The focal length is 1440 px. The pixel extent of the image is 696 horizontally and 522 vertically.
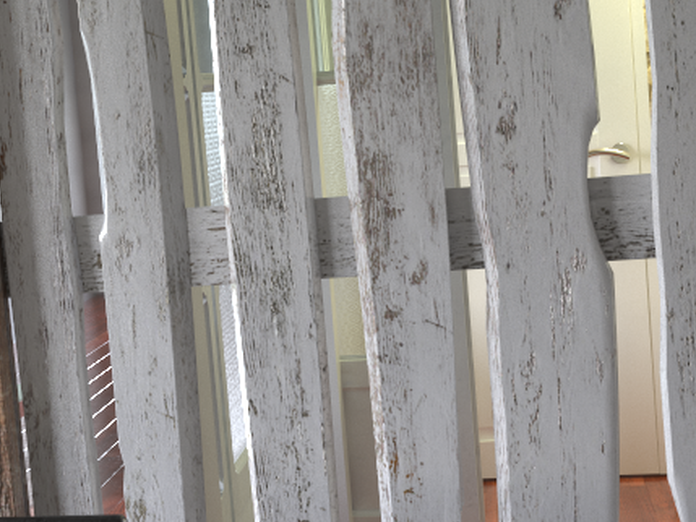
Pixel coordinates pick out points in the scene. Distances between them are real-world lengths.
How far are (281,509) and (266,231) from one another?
0.42m

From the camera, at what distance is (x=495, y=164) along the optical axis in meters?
2.07

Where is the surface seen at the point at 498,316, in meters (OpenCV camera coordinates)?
(0.21, 0.08, 2.10)

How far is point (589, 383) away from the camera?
82.5 inches

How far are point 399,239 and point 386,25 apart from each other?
1.01ft

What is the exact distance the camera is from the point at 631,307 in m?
5.55

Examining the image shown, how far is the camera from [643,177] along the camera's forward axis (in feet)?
6.79

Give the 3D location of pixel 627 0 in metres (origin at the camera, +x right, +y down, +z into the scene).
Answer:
(1.01, -0.95, 5.41)

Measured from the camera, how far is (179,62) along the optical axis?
253 cm

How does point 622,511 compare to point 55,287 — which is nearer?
point 55,287

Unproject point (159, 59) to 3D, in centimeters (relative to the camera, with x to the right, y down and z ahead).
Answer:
(-28, -30, 211)

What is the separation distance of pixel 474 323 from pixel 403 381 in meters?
3.52

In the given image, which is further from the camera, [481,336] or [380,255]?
[481,336]

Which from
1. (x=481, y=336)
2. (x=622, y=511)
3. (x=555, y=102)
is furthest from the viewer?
(x=481, y=336)

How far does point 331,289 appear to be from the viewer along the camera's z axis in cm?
442

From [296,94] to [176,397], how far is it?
0.49 metres

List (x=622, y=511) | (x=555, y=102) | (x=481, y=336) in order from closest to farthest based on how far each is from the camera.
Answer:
(x=555, y=102) < (x=622, y=511) < (x=481, y=336)

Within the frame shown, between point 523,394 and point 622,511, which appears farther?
point 622,511

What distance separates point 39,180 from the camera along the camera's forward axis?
214 centimetres

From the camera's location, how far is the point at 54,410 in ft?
7.16

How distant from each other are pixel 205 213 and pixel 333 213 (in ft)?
0.63

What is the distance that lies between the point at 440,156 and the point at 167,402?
21.7 inches

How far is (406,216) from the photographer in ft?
6.86
